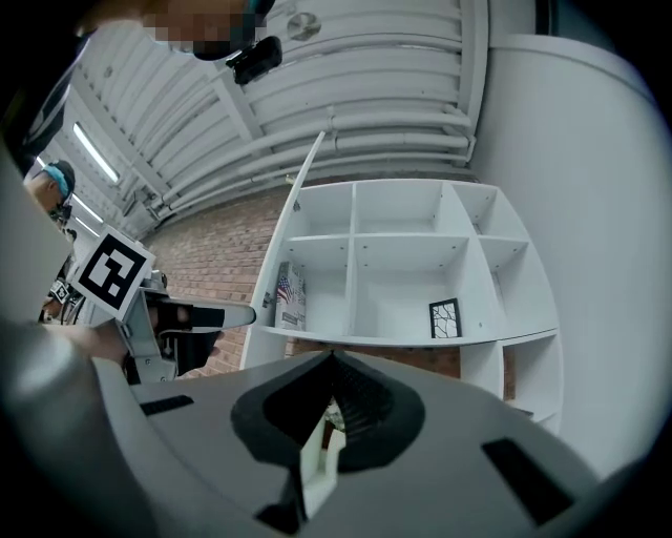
**Question:** What is the depth value of point column 378, row 203 in meters?
**Answer:** 0.716

**Question:** If you stretched a string from point column 403, row 344 straight to point column 378, row 203, how long would it be in meters?
**Answer:** 0.628

**Question:** Which is at a greater distance from the camera, point column 403, row 344 or point column 408, row 201?
**Answer:** point column 408, row 201

**Question:** What depth does the camera see point column 239, row 199 at in meters?
**Answer:** 1.413

**Question:** Check which of point column 405, row 245 and point column 338, row 167 is farther from the camera.
**Answer:** point column 338, row 167

